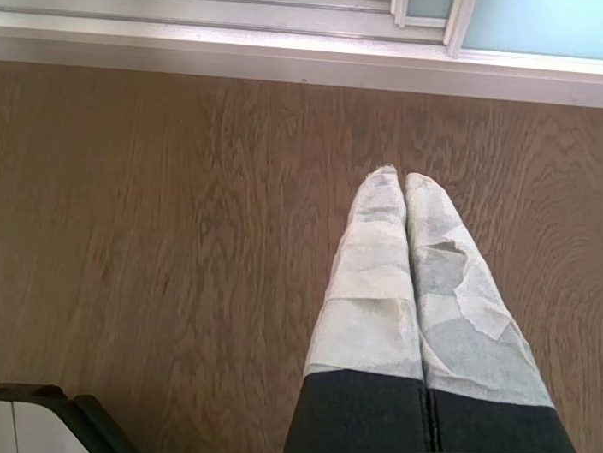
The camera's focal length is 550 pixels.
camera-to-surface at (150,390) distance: 656 millimetres
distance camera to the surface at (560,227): 670 millimetres
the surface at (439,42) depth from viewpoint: 673 millimetres
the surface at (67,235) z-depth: 714 millimetres
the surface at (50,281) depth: 700 millimetres
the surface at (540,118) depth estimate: 706 millimetres
